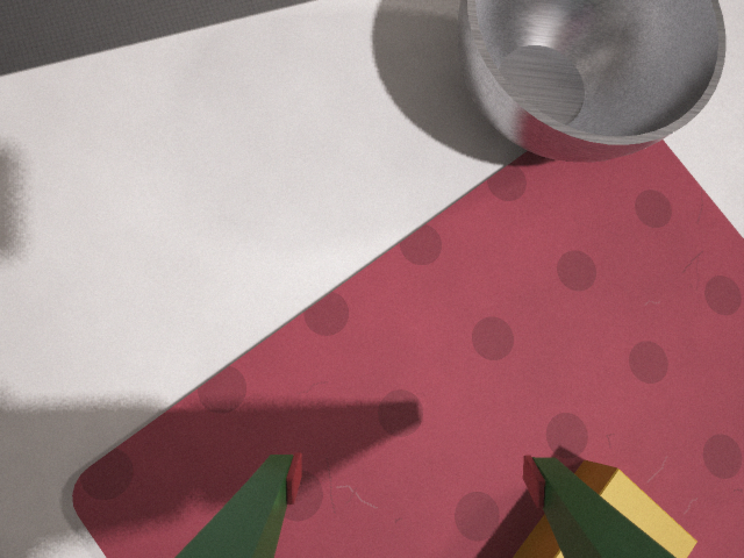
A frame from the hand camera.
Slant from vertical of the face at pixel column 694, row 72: 5°
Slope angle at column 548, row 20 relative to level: 40°
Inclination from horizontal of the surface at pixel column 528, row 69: 0°
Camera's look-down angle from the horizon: 76°
